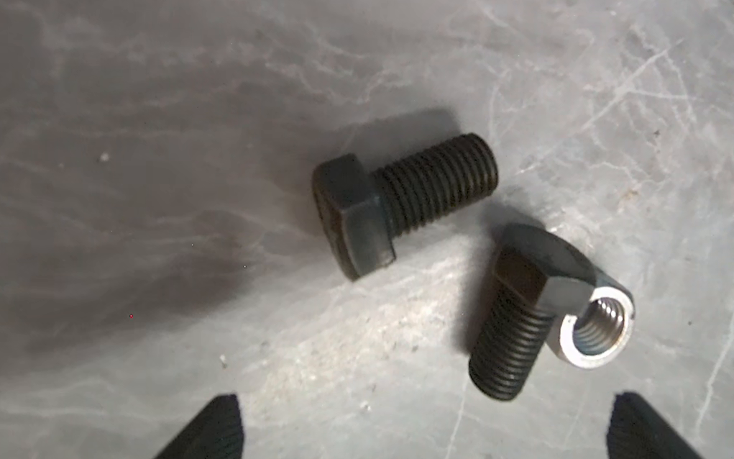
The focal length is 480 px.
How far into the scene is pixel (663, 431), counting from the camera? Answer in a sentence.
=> From the viewpoint of this photo, pixel (663, 431) is 3.3 inches away.
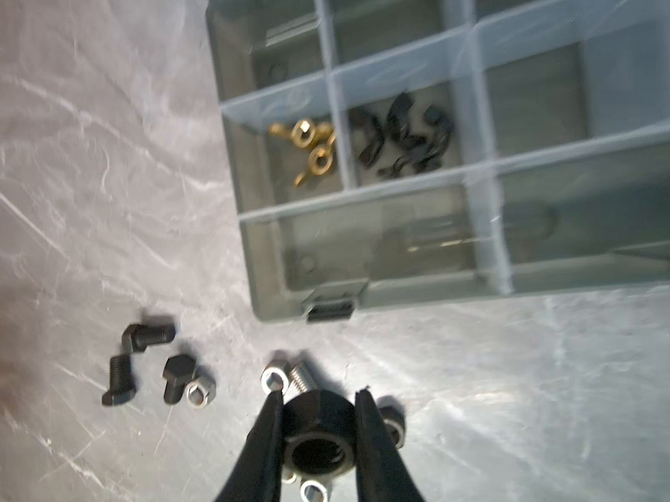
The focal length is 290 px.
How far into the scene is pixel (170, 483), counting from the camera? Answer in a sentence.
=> From the viewpoint of this photo, pixel (170, 483) is 11.1 inches away.
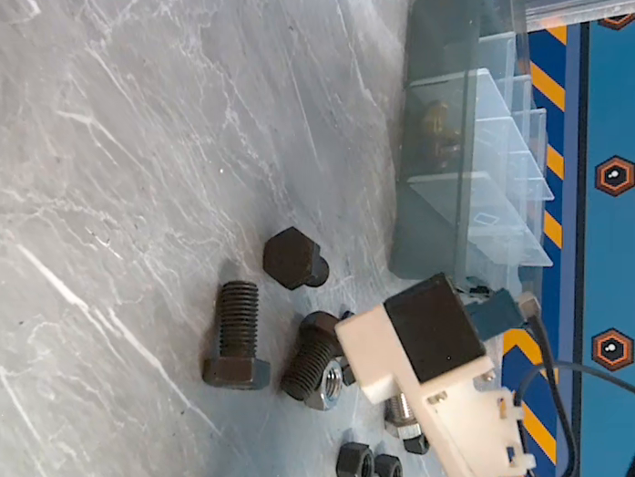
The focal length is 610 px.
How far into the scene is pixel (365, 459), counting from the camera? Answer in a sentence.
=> From the viewpoint of this photo, pixel (365, 459) is 14.3 inches away.
